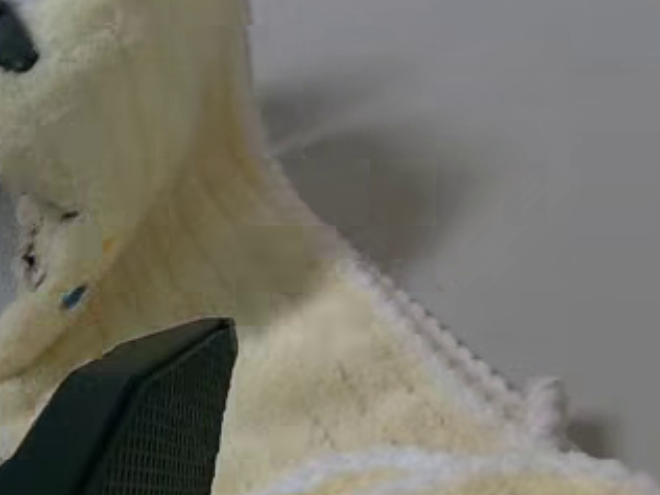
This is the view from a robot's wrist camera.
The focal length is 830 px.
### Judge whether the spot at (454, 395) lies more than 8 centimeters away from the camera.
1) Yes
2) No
1

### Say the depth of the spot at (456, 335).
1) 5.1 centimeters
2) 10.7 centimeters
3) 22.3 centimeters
3

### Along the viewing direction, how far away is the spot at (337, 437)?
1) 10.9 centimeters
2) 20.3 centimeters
2

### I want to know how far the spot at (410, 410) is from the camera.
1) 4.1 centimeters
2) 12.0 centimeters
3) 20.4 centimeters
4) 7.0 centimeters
3

